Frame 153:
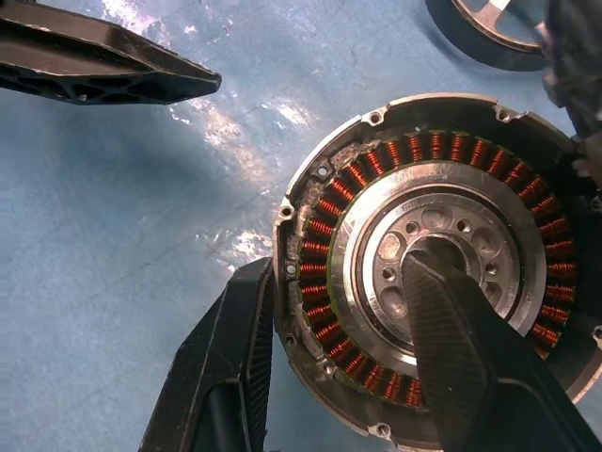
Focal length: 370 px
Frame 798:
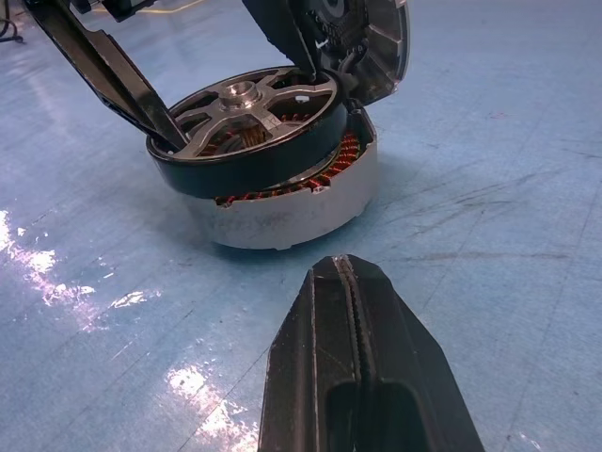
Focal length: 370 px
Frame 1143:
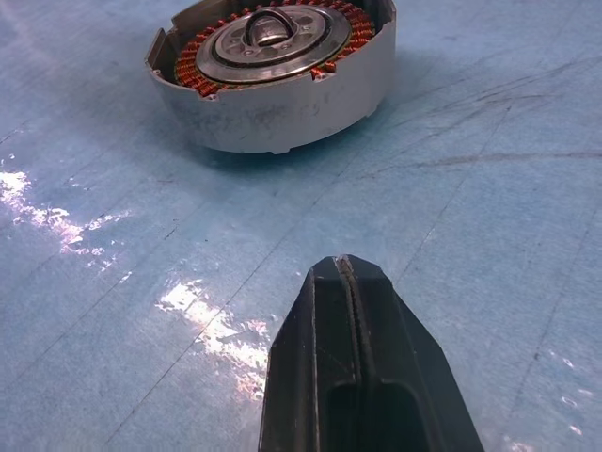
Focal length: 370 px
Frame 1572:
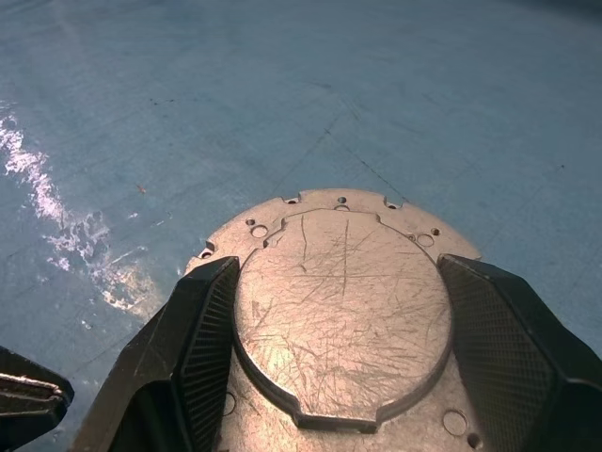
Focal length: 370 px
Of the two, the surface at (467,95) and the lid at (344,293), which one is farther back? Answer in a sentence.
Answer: Comparing how far the surface at (467,95) and the lid at (344,293) are from the camera, the farther is the surface at (467,95).
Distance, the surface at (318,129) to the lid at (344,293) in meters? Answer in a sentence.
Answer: The direct distance between the surface at (318,129) and the lid at (344,293) works out to 0.148 metres.
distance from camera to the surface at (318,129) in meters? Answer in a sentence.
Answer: The estimated depth of the surface at (318,129) from the camera is 0.222 metres.
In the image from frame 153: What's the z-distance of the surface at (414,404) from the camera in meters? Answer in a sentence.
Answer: The image puts the surface at (414,404) at a depth of 0.100 metres.
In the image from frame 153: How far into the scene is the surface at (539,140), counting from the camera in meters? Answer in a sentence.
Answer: The camera is separated from the surface at (539,140) by 0.095 metres.
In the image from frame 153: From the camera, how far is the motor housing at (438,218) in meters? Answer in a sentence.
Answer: Judging by eye, the motor housing at (438,218) is 0.105 metres from the camera.
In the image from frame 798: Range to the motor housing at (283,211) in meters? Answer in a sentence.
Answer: Measured from the camera, the motor housing at (283,211) is 0.141 metres away.
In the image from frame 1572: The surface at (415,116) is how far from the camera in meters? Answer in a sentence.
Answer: The estimated depth of the surface at (415,116) from the camera is 0.230 metres.
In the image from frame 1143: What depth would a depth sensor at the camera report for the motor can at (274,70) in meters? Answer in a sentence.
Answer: Along the camera's viewing axis, the motor can at (274,70) is 0.129 metres out.
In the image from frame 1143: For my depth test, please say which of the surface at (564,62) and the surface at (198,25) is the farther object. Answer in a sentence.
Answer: Seen from the camera, of the surface at (564,62) and the surface at (198,25) the further one is the surface at (198,25).
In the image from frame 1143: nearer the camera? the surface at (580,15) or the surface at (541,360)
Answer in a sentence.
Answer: Between the surface at (580,15) and the surface at (541,360), the lens is nearest to the surface at (541,360).
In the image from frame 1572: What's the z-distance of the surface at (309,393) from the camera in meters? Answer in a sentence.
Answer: The range from the camera to the surface at (309,393) is 0.078 metres.
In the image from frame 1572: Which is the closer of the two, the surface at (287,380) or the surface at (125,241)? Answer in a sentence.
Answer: In the comparison between the surface at (287,380) and the surface at (125,241), the closer to the camera is the surface at (287,380).
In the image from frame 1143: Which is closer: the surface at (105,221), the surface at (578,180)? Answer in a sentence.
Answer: In the depth comparison of the surface at (105,221) and the surface at (578,180), the closer one is the surface at (578,180).
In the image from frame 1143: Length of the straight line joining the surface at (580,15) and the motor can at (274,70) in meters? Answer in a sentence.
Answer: The vector from the surface at (580,15) to the motor can at (274,70) has a length of 0.139 metres.
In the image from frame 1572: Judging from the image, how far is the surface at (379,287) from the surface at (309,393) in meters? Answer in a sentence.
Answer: distance from the surface at (379,287) to the surface at (309,393) is roughly 0.033 metres
